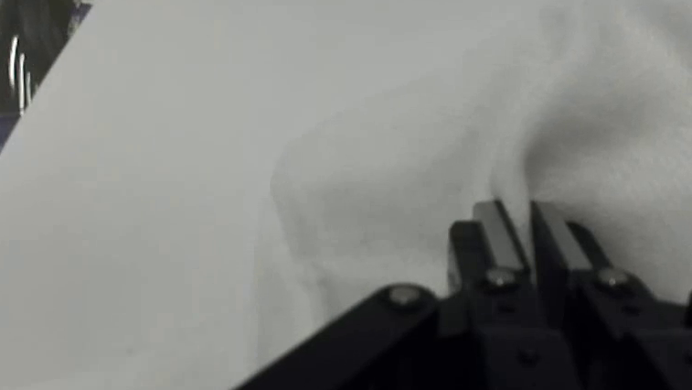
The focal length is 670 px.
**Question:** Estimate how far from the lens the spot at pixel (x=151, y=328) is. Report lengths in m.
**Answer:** The camera is 0.255 meters from the spot at pixel (x=151, y=328).

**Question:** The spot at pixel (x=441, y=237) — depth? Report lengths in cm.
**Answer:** Looks like 18.1 centimeters.

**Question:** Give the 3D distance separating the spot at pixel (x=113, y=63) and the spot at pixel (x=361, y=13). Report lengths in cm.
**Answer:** They're about 13.1 centimeters apart.

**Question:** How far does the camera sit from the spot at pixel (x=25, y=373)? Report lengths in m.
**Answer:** Estimated at 0.288 meters.

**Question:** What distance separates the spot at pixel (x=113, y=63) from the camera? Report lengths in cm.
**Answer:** It's 30.9 centimeters away.

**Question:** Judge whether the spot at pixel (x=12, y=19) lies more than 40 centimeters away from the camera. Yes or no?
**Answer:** yes

